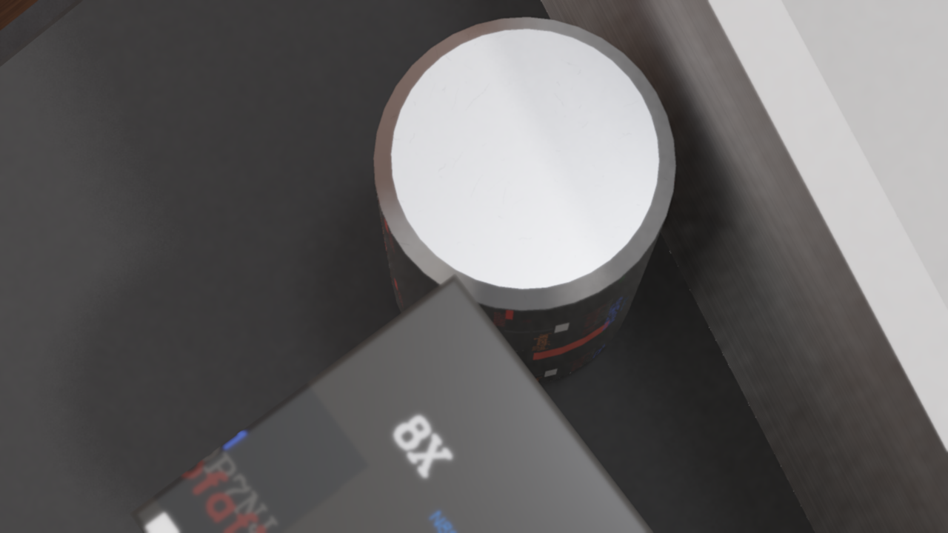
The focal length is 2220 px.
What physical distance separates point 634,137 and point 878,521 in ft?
0.349

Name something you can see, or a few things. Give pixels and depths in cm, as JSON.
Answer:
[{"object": "can", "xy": [526, 183], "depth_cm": 48.1}]

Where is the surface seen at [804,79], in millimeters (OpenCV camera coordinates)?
(65, -37, 436)

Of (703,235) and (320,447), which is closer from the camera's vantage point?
(320,447)

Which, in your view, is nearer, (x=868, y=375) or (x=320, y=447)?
(x=320, y=447)

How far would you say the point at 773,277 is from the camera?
1.628 feet

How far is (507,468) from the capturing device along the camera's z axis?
0.288m

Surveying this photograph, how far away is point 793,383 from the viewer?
1.731 ft

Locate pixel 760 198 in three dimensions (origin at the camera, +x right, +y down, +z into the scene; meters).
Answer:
(0.061, -0.014, 0.474)

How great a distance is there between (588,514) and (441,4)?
346 mm

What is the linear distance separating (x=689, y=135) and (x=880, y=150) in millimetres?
112

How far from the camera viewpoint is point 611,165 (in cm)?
48.2

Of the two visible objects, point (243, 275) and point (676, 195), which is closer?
point (676, 195)

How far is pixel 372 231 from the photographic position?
1.981 feet

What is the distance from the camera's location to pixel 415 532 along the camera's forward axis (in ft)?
0.940

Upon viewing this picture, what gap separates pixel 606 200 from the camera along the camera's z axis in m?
0.480

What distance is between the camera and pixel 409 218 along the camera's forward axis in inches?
18.88

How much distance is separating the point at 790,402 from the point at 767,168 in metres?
0.102
